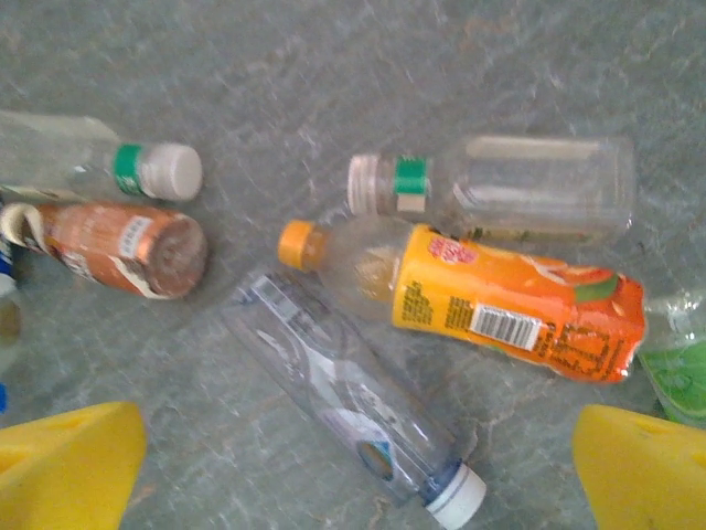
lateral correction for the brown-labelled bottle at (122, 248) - left
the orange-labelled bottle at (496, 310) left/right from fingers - 7.2 cm right
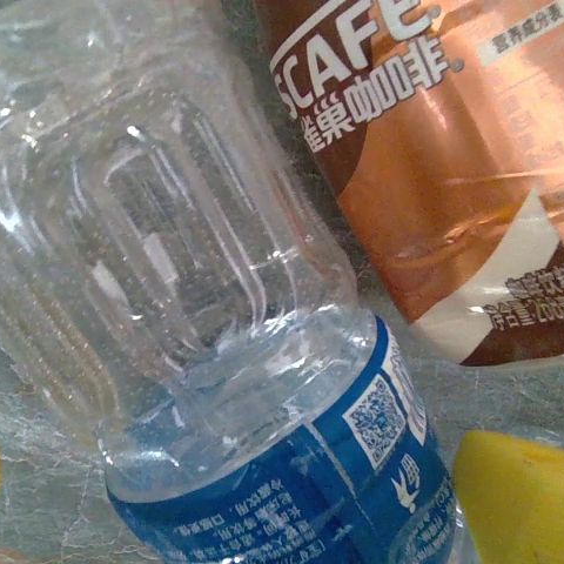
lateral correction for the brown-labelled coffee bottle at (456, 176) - right
